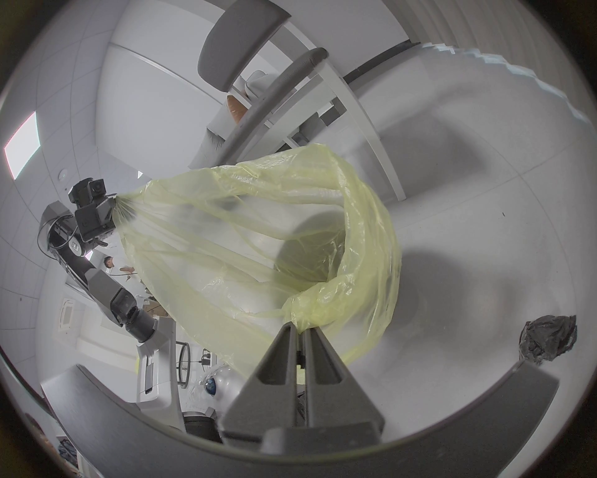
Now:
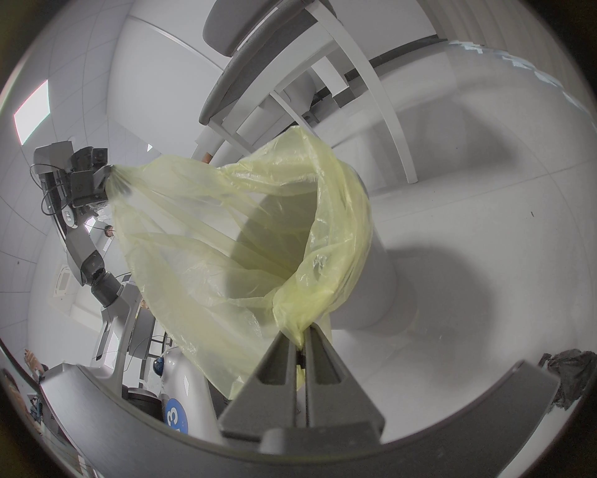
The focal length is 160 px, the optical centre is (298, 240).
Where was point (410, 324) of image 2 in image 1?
[414, 314]
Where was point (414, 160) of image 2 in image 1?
[401, 179]
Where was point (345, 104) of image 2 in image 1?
[331, 122]
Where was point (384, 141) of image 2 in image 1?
[373, 161]
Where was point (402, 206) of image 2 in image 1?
[395, 221]
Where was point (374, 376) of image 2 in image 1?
[393, 358]
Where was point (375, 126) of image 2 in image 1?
[363, 146]
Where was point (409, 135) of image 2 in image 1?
[394, 154]
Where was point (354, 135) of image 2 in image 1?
[345, 155]
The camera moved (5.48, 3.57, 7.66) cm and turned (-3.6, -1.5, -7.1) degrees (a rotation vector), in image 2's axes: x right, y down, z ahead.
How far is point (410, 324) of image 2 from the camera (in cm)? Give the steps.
Same point in image 1: (414, 314)
Lens distortion: too large to triangulate
Depth by eye ~ 22.3 cm
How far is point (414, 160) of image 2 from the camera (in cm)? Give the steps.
Same point in image 1: (401, 179)
Lens distortion: too large to triangulate
Depth by eye ~ 35.5 cm
